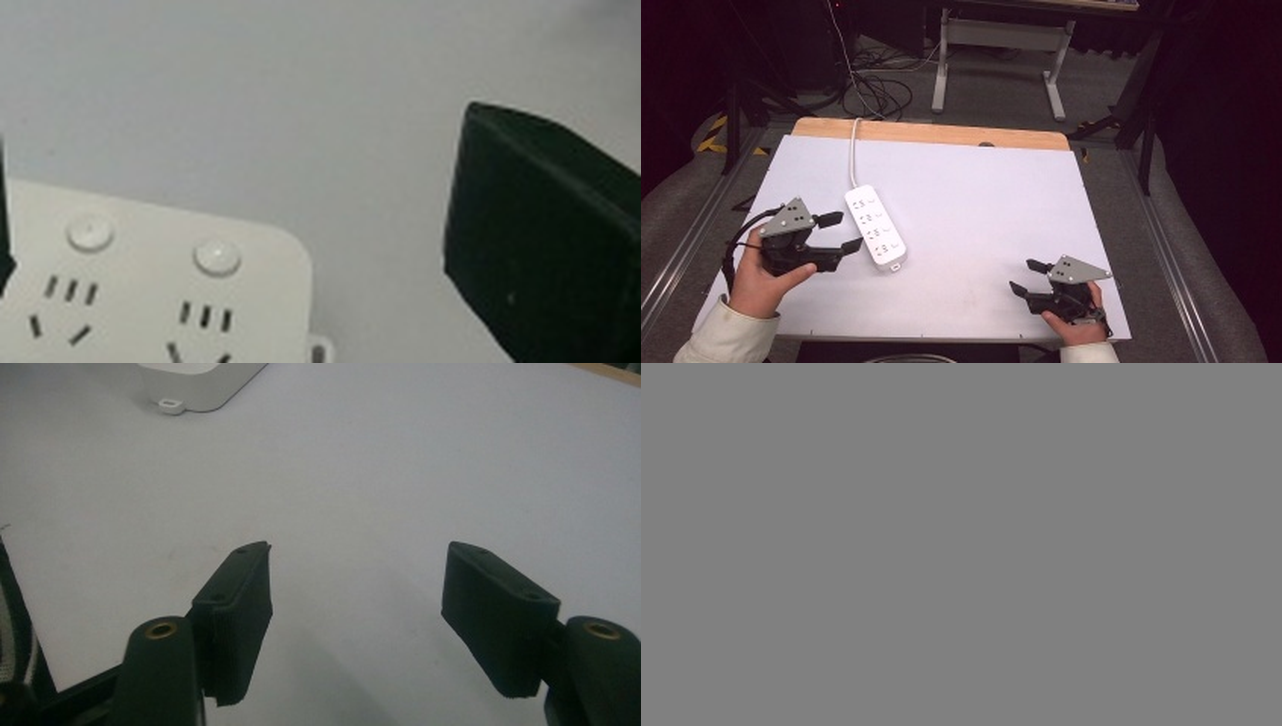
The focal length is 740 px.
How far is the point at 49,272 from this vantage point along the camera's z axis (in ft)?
0.719

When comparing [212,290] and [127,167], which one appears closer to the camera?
[212,290]

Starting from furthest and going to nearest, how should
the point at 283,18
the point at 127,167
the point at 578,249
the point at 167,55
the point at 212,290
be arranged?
1. the point at 283,18
2. the point at 167,55
3. the point at 127,167
4. the point at 212,290
5. the point at 578,249

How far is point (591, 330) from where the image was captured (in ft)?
0.284

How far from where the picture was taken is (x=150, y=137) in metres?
0.307

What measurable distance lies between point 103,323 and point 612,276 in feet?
0.535

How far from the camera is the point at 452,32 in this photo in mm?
390

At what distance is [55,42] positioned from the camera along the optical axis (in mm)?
337

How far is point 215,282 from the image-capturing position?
0.229 meters

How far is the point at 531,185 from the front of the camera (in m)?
0.096

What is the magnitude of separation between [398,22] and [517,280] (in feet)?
0.998

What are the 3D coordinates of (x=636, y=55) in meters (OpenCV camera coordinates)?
(0.152, -0.062, 0.399)

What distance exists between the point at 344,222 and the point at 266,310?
7.7 cm

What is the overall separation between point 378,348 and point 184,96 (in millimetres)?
141

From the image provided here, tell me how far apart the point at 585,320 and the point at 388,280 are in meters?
0.196

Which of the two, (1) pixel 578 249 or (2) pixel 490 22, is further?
(2) pixel 490 22

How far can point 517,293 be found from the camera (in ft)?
0.327

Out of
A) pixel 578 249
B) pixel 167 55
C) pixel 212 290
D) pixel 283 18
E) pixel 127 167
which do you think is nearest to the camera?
pixel 578 249

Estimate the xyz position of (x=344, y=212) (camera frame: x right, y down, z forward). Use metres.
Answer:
(0.008, 0.012, 0.299)

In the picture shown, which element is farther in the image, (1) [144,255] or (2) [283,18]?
(2) [283,18]

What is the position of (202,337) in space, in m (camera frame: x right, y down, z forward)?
(-0.036, 0.046, 0.216)

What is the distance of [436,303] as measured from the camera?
10.95 inches

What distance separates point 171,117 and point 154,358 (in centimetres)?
13.6
